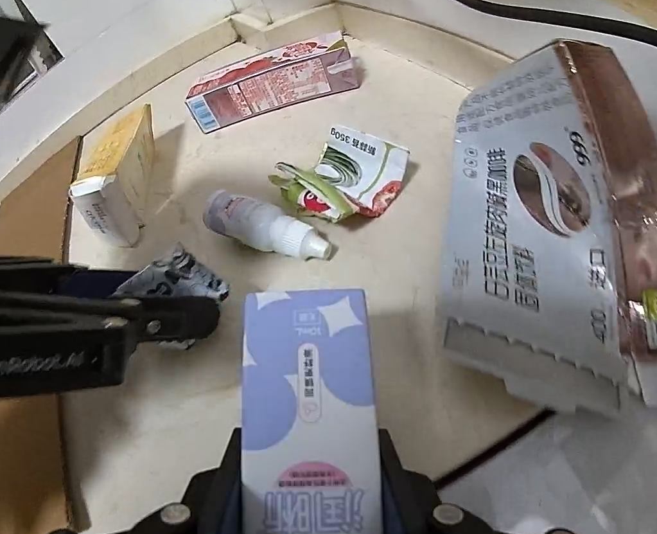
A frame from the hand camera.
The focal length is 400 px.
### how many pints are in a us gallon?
there are 8 pints in a us gallon.

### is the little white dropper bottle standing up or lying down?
it's lying on its side.

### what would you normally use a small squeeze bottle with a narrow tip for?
it's normally used for dispensing a liquid a little at a time, like drops.

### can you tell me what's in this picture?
a few small boxes, a little plastic bottle, some crumpled packaging and a big silver and brown package sit on a cream surface, with black robot grippers reaching in from the left and bottom.

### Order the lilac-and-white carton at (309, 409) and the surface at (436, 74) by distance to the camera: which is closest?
the lilac-and-white carton at (309, 409)

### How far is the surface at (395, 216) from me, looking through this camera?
approximately 7.7 in

